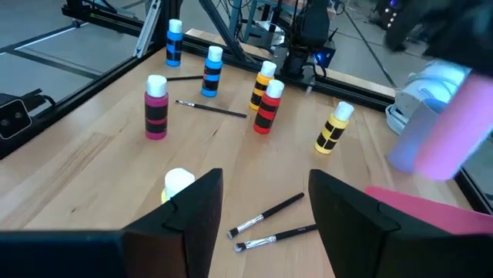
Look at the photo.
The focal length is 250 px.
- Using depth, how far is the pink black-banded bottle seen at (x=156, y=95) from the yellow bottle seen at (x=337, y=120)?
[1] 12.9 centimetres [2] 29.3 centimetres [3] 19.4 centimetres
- [2] 29.3 centimetres
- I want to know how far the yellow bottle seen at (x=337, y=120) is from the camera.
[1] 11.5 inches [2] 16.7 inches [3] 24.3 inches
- [2] 16.7 inches
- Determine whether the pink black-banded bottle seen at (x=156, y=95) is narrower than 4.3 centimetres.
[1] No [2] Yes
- [2] Yes
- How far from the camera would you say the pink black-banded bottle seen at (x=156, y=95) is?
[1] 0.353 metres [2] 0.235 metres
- [1] 0.353 metres
